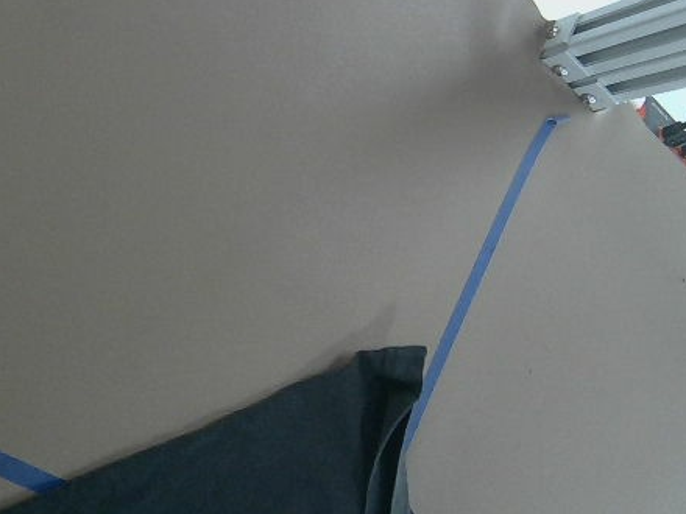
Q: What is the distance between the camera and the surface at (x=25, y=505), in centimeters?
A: about 32.5 cm
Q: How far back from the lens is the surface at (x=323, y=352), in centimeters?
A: about 40.7 cm
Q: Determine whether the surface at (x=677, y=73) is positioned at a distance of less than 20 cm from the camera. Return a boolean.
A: false
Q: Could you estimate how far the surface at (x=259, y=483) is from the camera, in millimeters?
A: about 381 mm
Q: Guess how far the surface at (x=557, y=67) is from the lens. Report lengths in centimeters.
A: about 49.6 cm
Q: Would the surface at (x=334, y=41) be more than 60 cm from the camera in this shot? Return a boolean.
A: false
